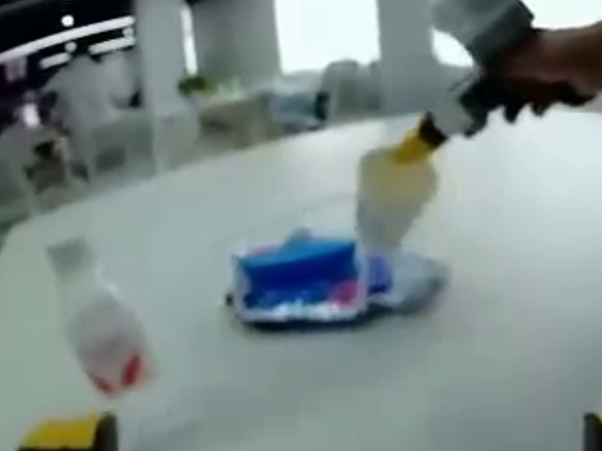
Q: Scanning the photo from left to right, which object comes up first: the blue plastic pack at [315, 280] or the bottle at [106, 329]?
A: The bottle
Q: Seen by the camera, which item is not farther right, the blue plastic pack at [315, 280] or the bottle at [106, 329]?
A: The bottle
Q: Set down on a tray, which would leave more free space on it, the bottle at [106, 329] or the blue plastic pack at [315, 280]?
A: The bottle
